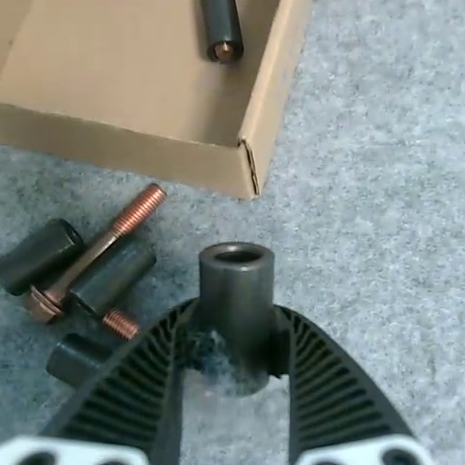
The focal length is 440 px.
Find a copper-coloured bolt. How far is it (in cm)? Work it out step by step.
Pixel: (43, 304)
Endpoints: (32, 313), (165, 197)
Size in the image = √((165 − 32)² + (313 − 197)²) = 176 px
Physical size ≈ 7.2 cm
Distance from the camera = focal length × physical size ÷ size in the image = 440 × 7.2 ÷ 176 = 18.0 cm
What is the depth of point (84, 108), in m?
0.22
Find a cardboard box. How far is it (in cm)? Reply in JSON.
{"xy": [98, 77], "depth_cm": 22.2}
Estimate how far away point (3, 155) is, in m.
0.21
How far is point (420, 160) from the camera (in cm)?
20.3
